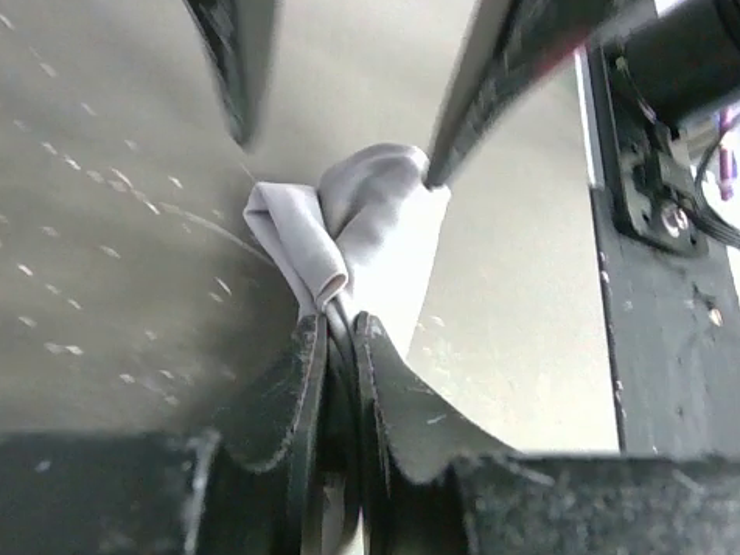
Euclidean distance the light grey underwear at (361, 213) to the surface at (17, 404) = 4 in
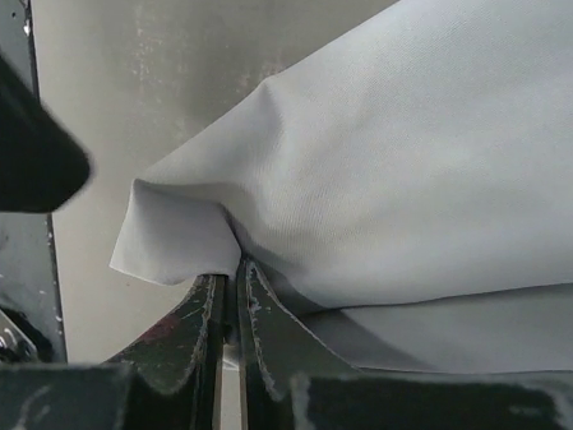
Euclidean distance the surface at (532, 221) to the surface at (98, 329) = 8 in
